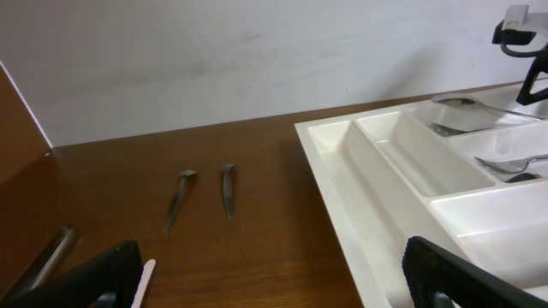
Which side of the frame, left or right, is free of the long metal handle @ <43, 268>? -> right
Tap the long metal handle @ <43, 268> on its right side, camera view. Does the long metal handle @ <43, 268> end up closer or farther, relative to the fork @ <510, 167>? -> farther
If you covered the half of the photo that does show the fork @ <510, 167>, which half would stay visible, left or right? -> left
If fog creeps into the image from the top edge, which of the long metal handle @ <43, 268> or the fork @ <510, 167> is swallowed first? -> the fork
